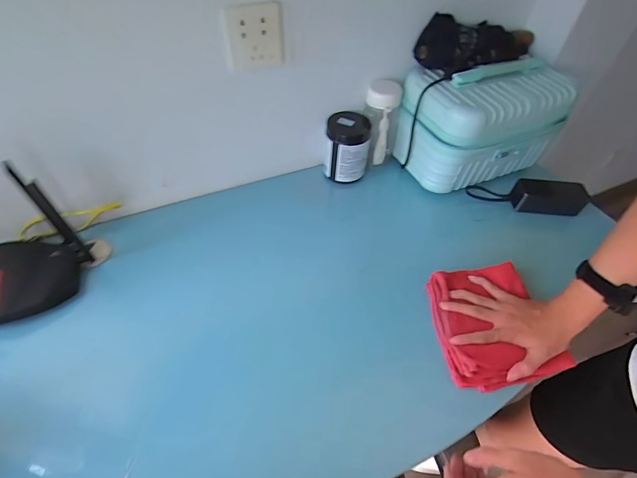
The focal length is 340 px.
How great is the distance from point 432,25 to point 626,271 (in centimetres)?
47.0

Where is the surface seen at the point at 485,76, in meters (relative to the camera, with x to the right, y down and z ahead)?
(0.292, -0.285, 0.590)

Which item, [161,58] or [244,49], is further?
[244,49]

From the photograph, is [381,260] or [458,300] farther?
[381,260]

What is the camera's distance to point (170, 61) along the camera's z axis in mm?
476

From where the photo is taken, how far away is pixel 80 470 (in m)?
0.521

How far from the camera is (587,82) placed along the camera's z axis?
29.78 inches

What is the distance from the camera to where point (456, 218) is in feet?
2.275

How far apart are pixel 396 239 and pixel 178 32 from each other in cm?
53.6

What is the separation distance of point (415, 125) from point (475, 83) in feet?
0.386

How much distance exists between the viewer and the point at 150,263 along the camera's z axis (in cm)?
63.5

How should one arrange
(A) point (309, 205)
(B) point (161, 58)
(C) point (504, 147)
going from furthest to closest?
(A) point (309, 205) → (C) point (504, 147) → (B) point (161, 58)

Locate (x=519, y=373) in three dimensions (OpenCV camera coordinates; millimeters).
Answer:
(273, 184, 459)

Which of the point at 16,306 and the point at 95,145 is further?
the point at 95,145

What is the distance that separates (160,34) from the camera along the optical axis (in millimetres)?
436

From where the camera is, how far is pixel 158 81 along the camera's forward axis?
0.503 metres

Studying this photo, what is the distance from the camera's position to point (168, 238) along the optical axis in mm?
649

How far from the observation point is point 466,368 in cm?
46.3

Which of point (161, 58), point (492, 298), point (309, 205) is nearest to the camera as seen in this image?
point (161, 58)

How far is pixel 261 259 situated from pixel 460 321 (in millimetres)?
415

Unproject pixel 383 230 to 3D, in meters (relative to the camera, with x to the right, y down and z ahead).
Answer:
(0.144, -0.018, 0.739)

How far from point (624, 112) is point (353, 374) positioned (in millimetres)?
966

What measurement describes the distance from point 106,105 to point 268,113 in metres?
0.251
